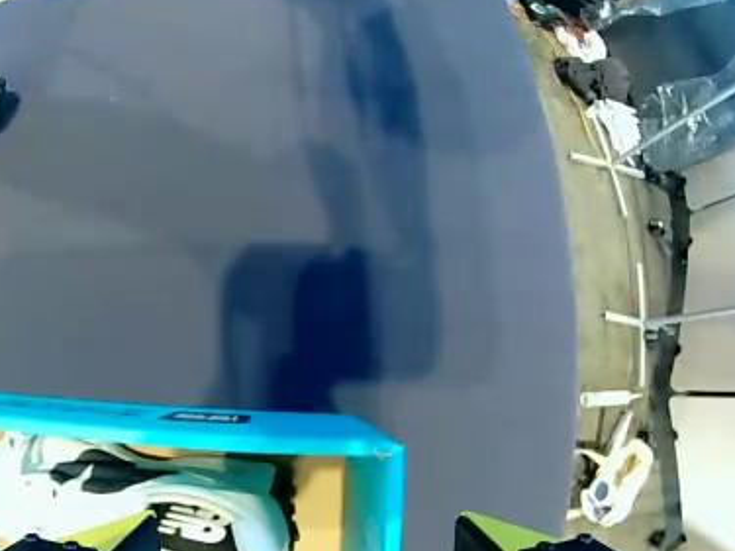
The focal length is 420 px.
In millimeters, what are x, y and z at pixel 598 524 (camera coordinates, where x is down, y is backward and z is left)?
(806, -1106, -863)

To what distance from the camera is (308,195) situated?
36.8 cm

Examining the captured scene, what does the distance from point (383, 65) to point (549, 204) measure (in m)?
0.233

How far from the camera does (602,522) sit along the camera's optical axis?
102.7 cm

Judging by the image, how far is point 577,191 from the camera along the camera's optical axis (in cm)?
138.4

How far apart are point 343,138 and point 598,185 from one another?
1.419 meters

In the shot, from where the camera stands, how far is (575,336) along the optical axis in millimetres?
392

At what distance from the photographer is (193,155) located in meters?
0.358

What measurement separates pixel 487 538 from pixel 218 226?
0.328m

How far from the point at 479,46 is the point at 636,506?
63.30 inches

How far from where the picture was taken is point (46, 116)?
0.342 metres

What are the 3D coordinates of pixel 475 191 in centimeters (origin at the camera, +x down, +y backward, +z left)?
(-8.7, -40.4, -10.9)

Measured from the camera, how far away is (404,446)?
0.331m

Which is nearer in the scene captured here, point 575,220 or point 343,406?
point 343,406

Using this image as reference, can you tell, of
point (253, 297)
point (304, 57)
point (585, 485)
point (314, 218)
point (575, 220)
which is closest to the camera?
point (253, 297)

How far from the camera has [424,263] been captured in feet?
1.224

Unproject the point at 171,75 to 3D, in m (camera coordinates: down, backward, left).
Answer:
(-0.229, -0.378, 0.197)

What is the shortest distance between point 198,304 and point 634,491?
145.3 cm

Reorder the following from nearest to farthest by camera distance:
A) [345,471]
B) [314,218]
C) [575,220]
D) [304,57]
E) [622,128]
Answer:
[345,471]
[314,218]
[304,57]
[575,220]
[622,128]

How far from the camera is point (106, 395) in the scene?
11.44 inches

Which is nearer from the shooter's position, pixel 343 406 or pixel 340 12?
pixel 343 406

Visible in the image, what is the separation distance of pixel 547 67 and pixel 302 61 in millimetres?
1601

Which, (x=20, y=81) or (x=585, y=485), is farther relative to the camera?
(x=585, y=485)
